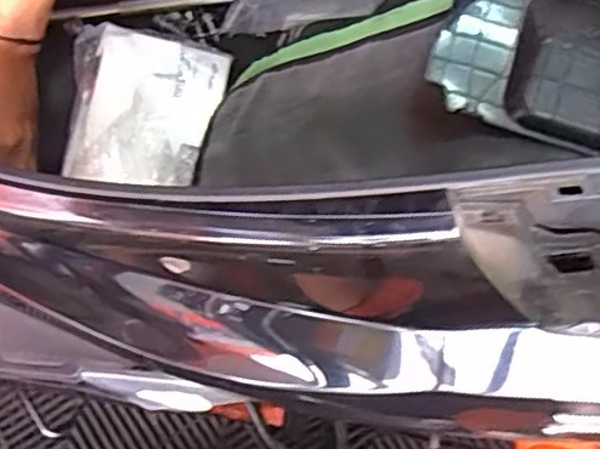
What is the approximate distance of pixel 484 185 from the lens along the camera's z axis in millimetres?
326

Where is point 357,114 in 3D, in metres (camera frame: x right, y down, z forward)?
(0.038, -0.075, 0.504)

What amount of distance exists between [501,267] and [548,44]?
0.186m

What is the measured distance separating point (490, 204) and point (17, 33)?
380 millimetres

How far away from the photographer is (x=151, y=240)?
37.9 centimetres

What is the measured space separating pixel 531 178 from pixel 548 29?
0.566 ft

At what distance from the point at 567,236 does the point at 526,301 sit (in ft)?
0.138

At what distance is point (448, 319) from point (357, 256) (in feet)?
0.162

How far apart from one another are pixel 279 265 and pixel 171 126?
243 mm

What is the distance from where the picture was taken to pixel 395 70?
0.499 m

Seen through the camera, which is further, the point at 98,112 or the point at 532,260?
the point at 98,112

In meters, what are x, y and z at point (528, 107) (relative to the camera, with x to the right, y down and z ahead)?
(0.130, -0.068, 0.438)

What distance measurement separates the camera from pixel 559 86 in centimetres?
44.2

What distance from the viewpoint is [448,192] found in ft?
1.077

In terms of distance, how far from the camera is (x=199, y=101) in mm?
580

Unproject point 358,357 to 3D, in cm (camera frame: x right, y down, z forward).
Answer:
(2.5, 5.7, 33.4)

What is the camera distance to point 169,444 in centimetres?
101.3

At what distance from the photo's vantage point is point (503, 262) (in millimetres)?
326

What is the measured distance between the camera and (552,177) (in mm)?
320
